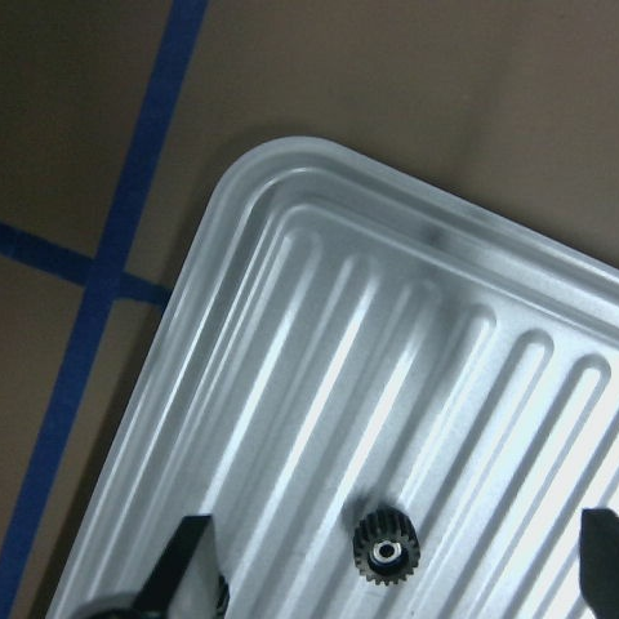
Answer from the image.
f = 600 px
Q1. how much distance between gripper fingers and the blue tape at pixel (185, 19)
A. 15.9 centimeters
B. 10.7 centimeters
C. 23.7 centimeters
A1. A.

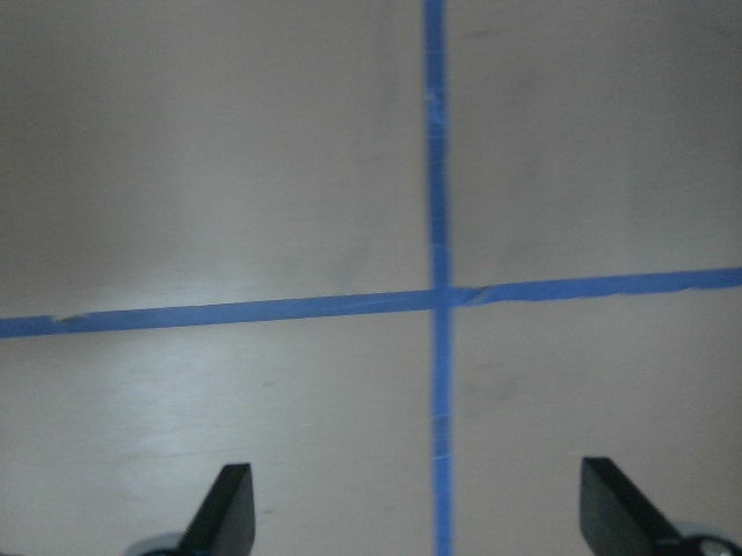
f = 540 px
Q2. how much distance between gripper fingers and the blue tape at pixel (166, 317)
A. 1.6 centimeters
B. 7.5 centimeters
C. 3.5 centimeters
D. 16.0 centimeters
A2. D.

